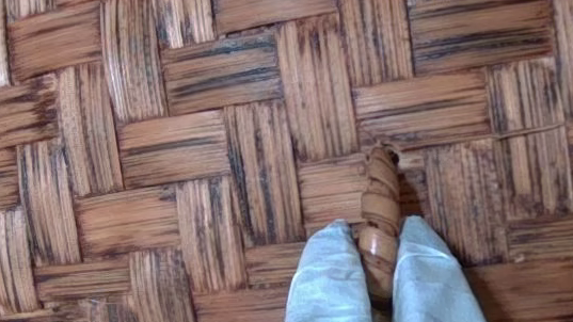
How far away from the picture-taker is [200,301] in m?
0.149

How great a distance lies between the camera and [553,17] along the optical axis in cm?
12.8

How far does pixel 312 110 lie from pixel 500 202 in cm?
4.2

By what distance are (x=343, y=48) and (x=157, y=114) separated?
4.3cm

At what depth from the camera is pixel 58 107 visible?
0.161 meters

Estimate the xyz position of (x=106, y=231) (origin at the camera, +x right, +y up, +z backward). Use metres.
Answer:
(-0.040, -0.016, -0.156)

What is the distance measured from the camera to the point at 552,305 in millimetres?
128

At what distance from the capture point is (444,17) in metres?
0.134

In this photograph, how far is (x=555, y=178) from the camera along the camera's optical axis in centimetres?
12.8

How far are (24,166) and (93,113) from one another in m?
0.022

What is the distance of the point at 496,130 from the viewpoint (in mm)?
131

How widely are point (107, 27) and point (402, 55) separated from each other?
6.6 centimetres

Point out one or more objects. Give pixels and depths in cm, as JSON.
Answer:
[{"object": "small woven handle", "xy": [380, 200], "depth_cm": 12.9}]

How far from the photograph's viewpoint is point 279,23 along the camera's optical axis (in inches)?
5.73

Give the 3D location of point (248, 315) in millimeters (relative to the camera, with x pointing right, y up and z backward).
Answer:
(-8, -33, -145)
